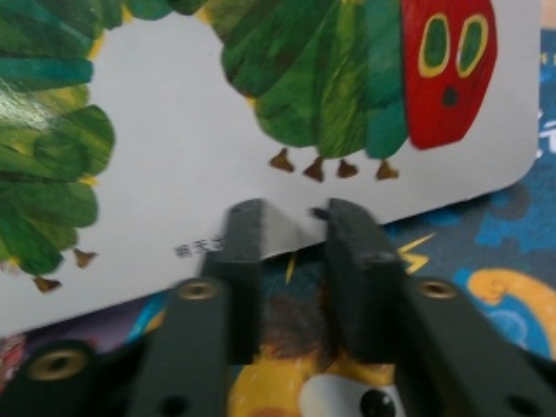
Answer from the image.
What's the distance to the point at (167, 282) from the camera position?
~9.6cm.
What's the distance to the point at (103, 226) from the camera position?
~8.9cm.
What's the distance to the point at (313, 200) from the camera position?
~9.6cm.
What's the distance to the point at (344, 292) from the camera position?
~8.0cm.
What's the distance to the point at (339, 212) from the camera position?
~8.9cm.
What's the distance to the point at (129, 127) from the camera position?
~8.4cm.
